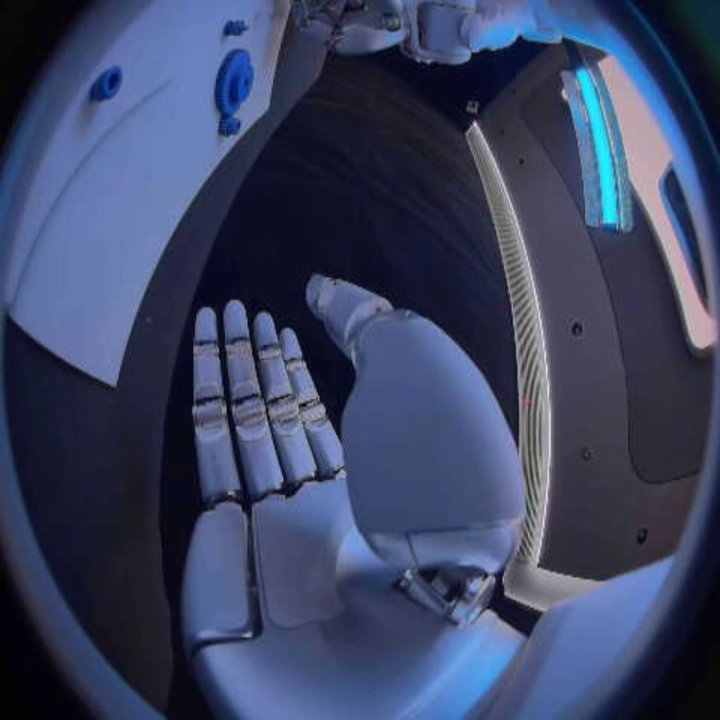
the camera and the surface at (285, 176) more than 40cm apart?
yep

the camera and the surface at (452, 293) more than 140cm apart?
nope

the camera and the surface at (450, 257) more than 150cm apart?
nope

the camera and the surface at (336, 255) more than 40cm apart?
yep

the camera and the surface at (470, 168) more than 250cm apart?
nope

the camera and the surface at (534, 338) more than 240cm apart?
nope

